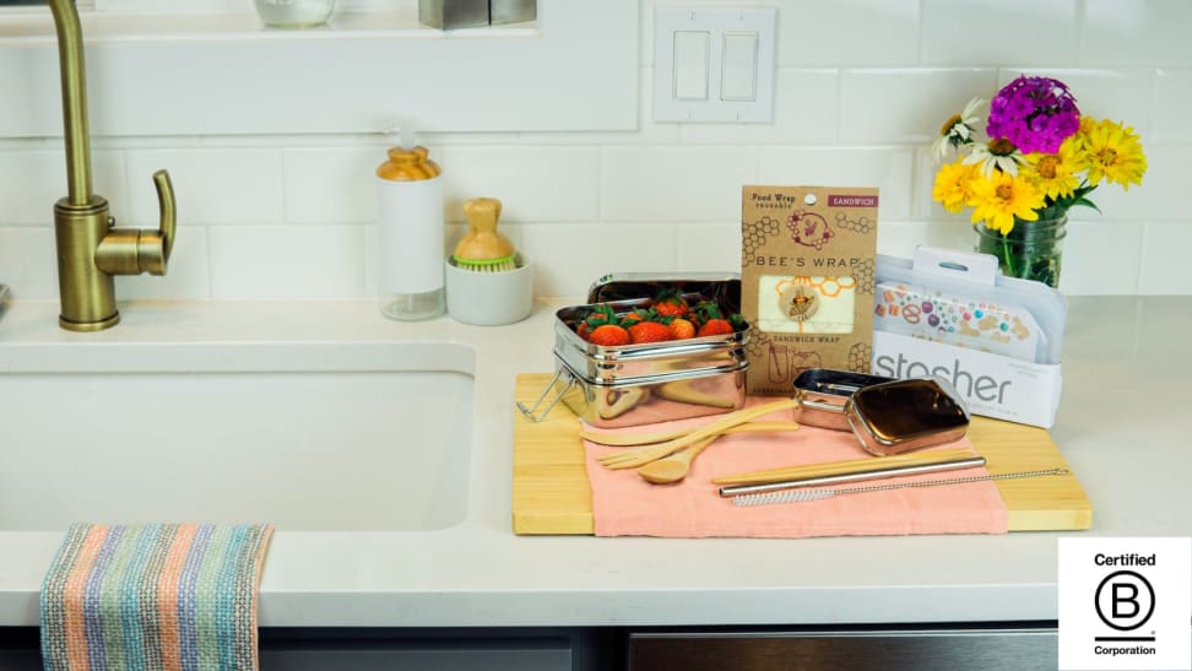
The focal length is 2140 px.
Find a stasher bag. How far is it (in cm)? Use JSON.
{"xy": [970, 333], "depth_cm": 173.2}
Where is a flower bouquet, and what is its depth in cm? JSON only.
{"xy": [1030, 172], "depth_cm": 188.1}
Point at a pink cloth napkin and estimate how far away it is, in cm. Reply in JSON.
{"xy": [784, 520], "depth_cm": 157.5}
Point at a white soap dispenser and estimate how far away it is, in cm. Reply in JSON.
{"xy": [410, 236], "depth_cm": 193.5}
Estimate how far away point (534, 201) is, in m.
2.010
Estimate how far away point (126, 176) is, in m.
1.987
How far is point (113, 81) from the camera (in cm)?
194.4
